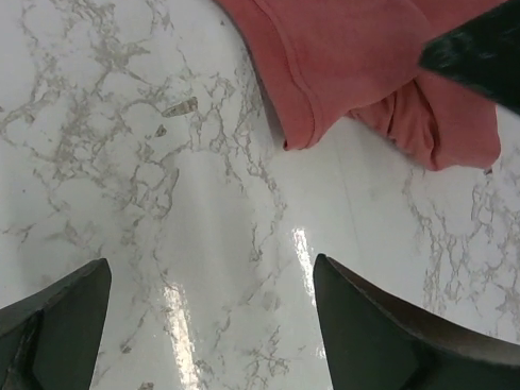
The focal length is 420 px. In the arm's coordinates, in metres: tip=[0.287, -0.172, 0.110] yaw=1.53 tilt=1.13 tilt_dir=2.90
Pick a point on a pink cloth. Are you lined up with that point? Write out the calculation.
Pink cloth: pixel (337, 30)
Going straight down, the gripper lands at: (147, 283)
Error right in the picture ≈ 0.110 m
Error up in the picture ≈ 0.162 m
Picture right, in the arm's axes = (cos(yaw), sin(yaw)) = (cos(1.53), sin(1.53)) = (0.041, 0.999)
Picture up, in the arm's axes = (-sin(yaw), cos(yaw)) = (-0.999, 0.041)
Move = error right × picture right + error up × picture up = 0.110 × (0.041, 0.999) + 0.162 × (-0.999, 0.041) = (-0.157, 0.117) m
Target = tip + move = (0.287, -0.172) + (-0.157, 0.117) = (0.130, -0.055) m
Length of the move = √((-0.157)² + 0.117²) = 0.196 m
Lined up (within 0.02 m)? 0.196 ≥ 0.02, so no
